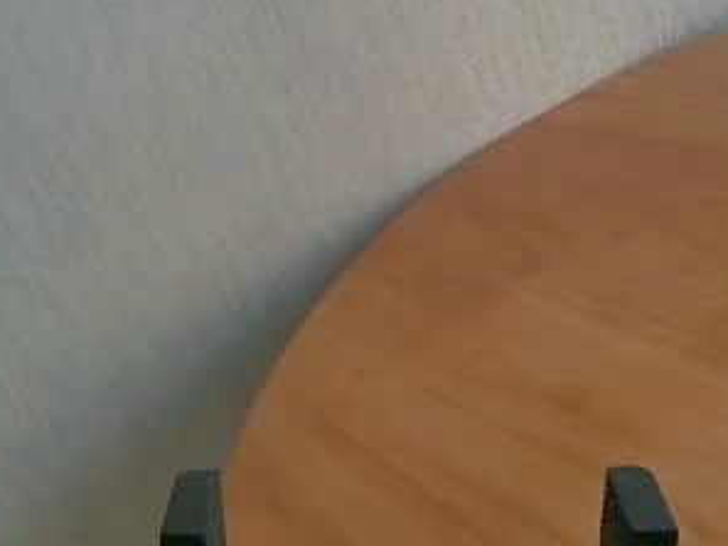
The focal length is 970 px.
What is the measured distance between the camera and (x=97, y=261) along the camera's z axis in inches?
19.88

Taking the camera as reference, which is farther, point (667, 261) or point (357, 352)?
point (357, 352)

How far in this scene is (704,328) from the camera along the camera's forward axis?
0.37 m

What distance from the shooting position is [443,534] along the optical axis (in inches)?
13.39

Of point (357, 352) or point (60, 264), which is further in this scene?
point (60, 264)

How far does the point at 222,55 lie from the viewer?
48.4cm

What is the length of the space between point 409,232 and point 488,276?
0.241ft

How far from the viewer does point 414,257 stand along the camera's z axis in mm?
493

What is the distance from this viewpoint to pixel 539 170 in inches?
20.24

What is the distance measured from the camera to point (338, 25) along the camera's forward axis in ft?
1.64

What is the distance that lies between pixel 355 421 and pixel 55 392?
0.20 metres

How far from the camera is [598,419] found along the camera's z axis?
1.170 ft

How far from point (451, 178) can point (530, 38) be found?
0.09 m

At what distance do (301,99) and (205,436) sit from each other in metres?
0.21

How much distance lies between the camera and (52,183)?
47.9 centimetres

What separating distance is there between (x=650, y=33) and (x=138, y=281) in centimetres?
33.1

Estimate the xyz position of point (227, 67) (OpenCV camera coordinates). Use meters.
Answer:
(-0.070, -0.105, 0.488)

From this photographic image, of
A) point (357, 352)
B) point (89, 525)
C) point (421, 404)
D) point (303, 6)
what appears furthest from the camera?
point (89, 525)

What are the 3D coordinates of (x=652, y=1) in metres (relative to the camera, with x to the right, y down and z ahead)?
(0.170, -0.160, 0.563)

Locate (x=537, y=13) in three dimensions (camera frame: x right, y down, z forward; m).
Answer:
(0.097, -0.146, 0.539)

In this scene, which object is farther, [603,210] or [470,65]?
[470,65]

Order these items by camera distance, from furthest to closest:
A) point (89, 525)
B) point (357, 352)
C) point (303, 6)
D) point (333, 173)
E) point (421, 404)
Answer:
point (89, 525)
point (333, 173)
point (303, 6)
point (357, 352)
point (421, 404)

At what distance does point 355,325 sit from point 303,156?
110 millimetres
